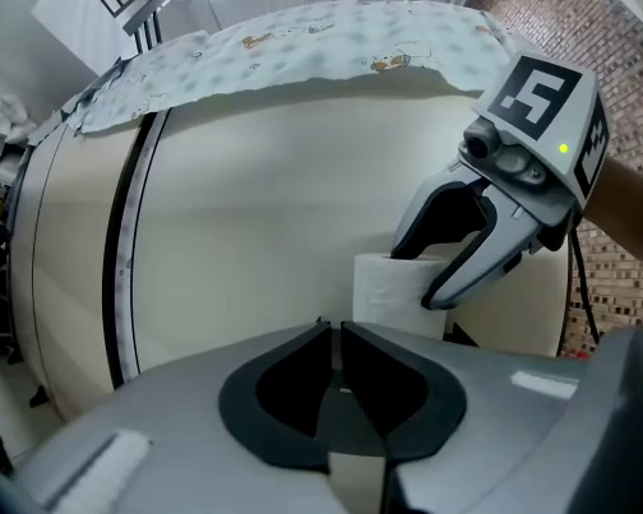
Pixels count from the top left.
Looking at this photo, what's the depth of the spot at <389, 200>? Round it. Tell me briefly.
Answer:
The range from the camera to the spot at <389, 200> is 0.24 metres.
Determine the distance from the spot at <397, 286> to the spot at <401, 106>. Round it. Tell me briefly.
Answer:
The spot at <401, 106> lies at a distance from the spot at <397, 286> of about 0.28 metres.
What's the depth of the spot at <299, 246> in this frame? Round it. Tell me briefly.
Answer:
The estimated depth of the spot at <299, 246> from the camera is 0.27 metres.
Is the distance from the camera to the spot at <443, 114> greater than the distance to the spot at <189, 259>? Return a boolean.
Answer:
False
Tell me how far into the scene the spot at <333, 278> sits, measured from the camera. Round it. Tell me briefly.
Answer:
The spot at <333, 278> appears at a camera distance of 0.25 metres.
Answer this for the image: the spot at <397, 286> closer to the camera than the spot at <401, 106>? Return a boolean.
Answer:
True
